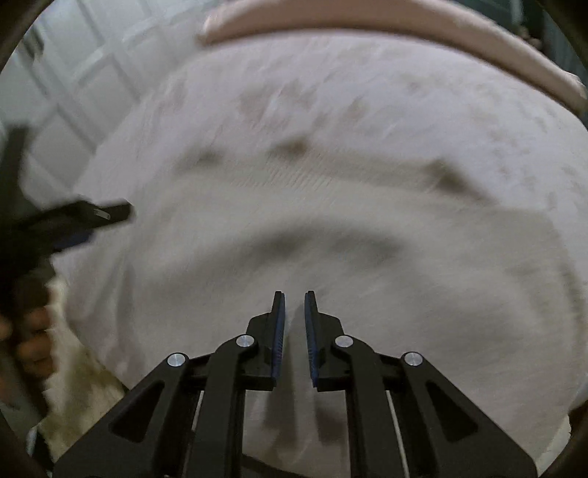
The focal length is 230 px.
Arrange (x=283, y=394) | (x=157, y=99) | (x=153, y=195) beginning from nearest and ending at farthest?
1. (x=283, y=394)
2. (x=153, y=195)
3. (x=157, y=99)

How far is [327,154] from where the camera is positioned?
213mm

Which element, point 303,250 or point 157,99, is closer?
point 303,250

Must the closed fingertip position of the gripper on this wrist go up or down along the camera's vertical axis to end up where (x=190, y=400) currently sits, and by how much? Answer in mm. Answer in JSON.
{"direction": "down", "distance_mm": 21}

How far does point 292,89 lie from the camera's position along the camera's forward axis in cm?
29.8

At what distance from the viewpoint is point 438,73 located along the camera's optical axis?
0.280 metres

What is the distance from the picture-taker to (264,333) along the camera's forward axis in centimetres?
9.0

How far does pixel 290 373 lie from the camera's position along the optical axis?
13.6cm

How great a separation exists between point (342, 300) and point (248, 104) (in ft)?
1.019

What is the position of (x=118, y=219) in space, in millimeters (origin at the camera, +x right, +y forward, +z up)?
(-141, 140, 16)

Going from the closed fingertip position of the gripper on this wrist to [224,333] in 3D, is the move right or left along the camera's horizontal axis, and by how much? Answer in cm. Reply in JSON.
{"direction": "left", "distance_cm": 5.5}

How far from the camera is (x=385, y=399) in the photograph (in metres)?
0.050

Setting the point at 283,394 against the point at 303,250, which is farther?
the point at 303,250

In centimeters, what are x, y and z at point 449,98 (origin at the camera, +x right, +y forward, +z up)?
(24.1, 23.9, 21.9)

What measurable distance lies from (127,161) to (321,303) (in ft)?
1.298

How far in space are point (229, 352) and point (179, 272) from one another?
5.47 inches

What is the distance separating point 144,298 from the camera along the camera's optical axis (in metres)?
0.184

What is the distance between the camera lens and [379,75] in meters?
0.287

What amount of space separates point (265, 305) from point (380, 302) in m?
0.082

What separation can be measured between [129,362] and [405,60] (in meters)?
0.647

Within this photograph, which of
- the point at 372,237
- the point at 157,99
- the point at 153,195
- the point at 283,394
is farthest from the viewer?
the point at 157,99

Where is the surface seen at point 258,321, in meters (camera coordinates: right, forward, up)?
(-0.017, 0.099, -0.038)

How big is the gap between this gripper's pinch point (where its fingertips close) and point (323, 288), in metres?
0.032

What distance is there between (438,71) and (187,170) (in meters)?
0.486

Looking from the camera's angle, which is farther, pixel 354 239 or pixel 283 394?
pixel 354 239

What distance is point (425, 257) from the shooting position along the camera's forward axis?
5.77 inches

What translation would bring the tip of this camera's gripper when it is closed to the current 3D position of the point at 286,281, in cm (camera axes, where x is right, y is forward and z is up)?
(-0.7, 3.5, 0.6)
